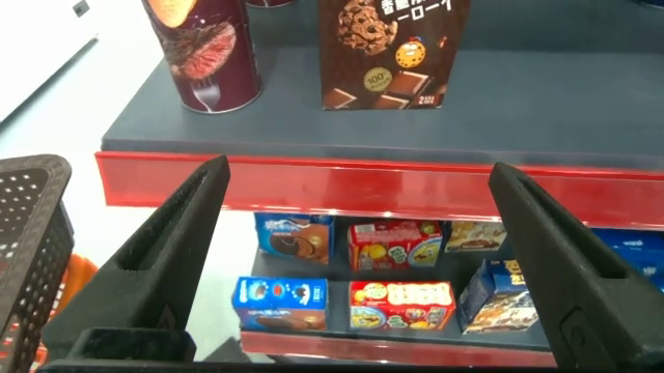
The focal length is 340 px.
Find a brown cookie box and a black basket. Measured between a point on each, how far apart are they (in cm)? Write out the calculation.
Brown cookie box: pixel (386, 52), depth ~ 21.1 cm
Black basket: pixel (30, 249), depth ~ 25.4 cm
Difference across the image ~ 29.3 cm
Depth difference = 25.4 - 21.1 = 4.3 cm
Total distance = sqrt(difference across the image**2 + depth difference**2) = sqrt(29.3**2 + 4.3**2) = 29.6 cm
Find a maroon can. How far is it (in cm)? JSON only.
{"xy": [208, 52], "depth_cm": 21.4}
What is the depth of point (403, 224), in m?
0.512
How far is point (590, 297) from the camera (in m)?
0.075
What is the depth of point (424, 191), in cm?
21.9
